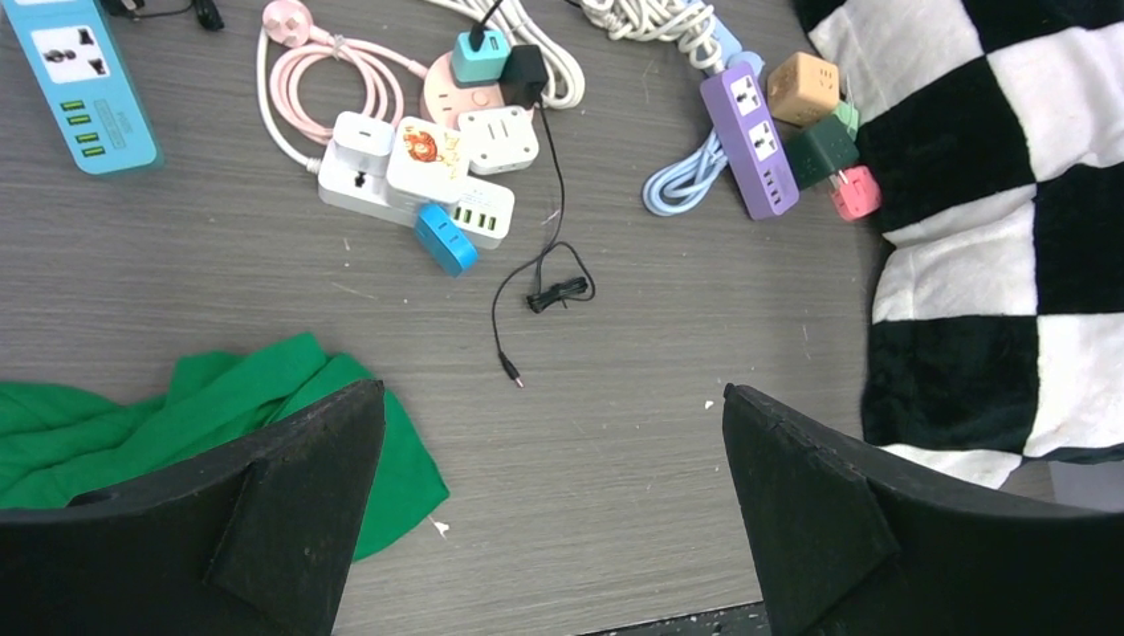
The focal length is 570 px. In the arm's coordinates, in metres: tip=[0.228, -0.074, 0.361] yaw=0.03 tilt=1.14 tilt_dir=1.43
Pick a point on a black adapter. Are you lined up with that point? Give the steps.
Black adapter: pixel (525, 76)
Where the gripper would land, going straight down: (409, 437)
Error right in the image ≈ 0.069 m
Error up in the image ≈ 0.296 m
Image right, in the arm's axes = (cos(yaw), sin(yaw)) = (cos(0.03), sin(0.03)) = (1.000, 0.030)
Image up, in the arm's axes = (-sin(yaw), cos(yaw)) = (-0.030, 1.000)
Move = error right × image right + error up × image up = 0.069 × (1.000, 0.030) + 0.296 × (-0.030, 1.000) = (0.060, 0.298) m
Target = tip + move = (0.228, -0.074) + (0.060, 0.298) = (0.288, 0.224) m
Distance to move = √(0.060² + 0.298²) = 0.304 m
Lined up (within 0.02 m)? 0.304 ≥ 0.02, so no
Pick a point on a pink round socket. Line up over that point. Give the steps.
Pink round socket: pixel (451, 100)
Where the gripper would land, going straight down: (409, 437)
Error right in the image ≈ 0.015 m
Error up in the image ≈ 0.291 m
Image right, in the arm's axes = (cos(yaw), sin(yaw)) = (cos(0.03), sin(0.03)) = (1.000, 0.030)
Image up, in the arm's axes = (-sin(yaw), cos(yaw)) = (-0.030, 1.000)
Move = error right × image right + error up × image up = 0.015 × (1.000, 0.030) + 0.291 × (-0.030, 1.000) = (0.006, 0.291) m
Target = tip + move = (0.228, -0.074) + (0.006, 0.291) = (0.234, 0.217) m
Distance to move = √(0.006² + 0.291²) = 0.291 m
Lined up before the move (within 0.02 m)? 0.291 ≥ 0.02, so no
